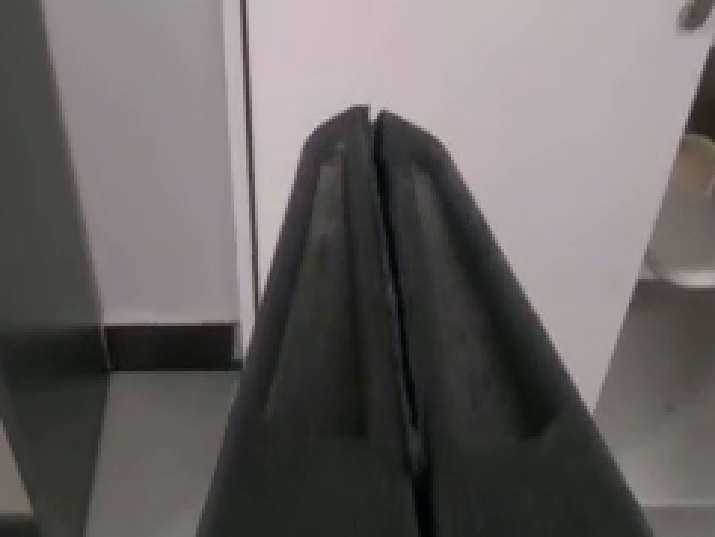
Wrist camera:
(1) how far the surface at (78, 535) from the surface at (639, 226)
Report lengths in metres.
Solution: 0.585
(2) Distance from camera: which is greater, the surface at (10, 161) or the surface at (120, 152)?
Solution: surface at (120, 152)
(3) I'd like the distance from the camera to the surface at (244, 99). Report lengths in metres.
Solution: 0.497
(4) In terms of distance to the camera, which is greater: the surface at (639, 226) or the surface at (117, 152)?
Solution: surface at (117, 152)
(5) How far from the camera would you say the surface at (132, 479) is, in metres?
Solution: 0.959
(6) Q: distance between the surface at (244, 99) and the surface at (120, 152), in metres?
Solution: 0.391
(7) Please report the distance between the lens and the surface at (78, 535). Report lengths in metres.
Solution: 0.896
